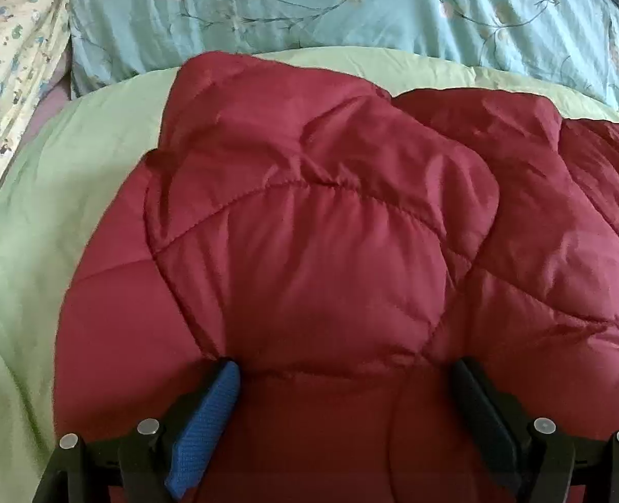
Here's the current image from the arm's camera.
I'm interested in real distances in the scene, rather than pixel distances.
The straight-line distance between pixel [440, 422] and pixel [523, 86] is 56.9 centimetres.
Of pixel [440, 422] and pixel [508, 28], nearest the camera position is pixel [440, 422].
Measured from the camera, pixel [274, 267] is 12.1 centimetres away.
